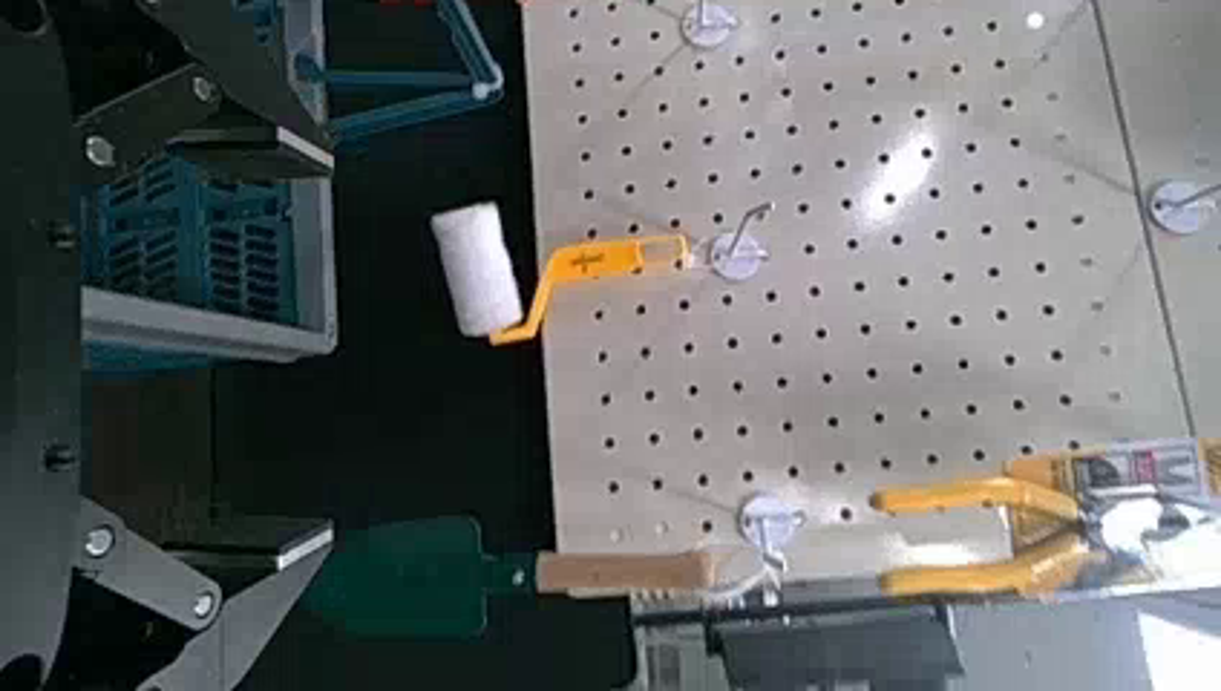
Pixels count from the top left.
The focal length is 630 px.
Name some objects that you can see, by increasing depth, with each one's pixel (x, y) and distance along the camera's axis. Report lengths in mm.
- yellow handled pliers: [1121, 531], 290 mm
- green trowel: [433, 577], 329 mm
- blue plastic crate: [171, 231], 366 mm
- metal hook: [767, 522], 389 mm
- paint roller: [482, 280], 395 mm
- white pegboard: [957, 280], 403 mm

